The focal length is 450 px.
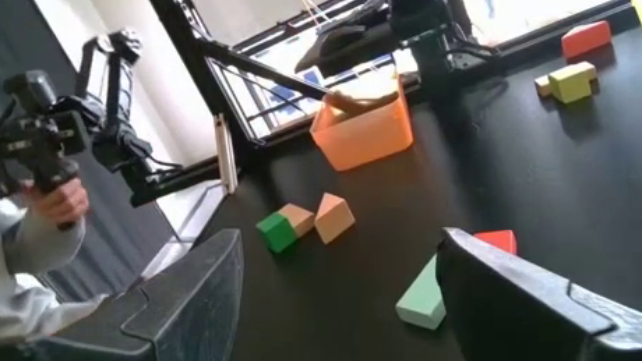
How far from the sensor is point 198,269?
0.267 feet

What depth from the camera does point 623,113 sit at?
457 mm

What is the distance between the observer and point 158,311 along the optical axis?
0.066 m

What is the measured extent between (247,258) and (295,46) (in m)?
3.019

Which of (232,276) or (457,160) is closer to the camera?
(232,276)

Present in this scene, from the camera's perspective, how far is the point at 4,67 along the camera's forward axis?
207.2cm

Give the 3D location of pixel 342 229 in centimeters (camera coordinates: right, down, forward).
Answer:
(2.3, 5.2, 48.9)

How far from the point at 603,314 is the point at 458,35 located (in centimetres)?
75.1

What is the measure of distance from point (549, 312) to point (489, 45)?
2.493 feet

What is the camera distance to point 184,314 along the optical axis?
0.225 ft

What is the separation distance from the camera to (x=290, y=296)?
0.427 m

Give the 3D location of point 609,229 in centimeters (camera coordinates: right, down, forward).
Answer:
(20.7, 3.5, 33.6)

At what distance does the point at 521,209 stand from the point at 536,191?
1.14 inches

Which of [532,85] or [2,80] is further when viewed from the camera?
[2,80]

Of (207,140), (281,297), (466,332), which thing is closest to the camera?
(466,332)

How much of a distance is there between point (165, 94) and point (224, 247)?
11.833 feet

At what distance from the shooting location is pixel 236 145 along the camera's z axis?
2.676ft

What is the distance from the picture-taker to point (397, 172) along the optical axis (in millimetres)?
556

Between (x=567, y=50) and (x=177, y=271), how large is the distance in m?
0.674

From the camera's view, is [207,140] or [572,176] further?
[207,140]

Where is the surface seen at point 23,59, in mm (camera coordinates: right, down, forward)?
(-1478, -602, 2168)

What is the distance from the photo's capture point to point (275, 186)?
68.3cm

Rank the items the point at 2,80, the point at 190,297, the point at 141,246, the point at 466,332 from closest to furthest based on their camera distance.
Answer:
the point at 190,297 → the point at 466,332 → the point at 2,80 → the point at 141,246
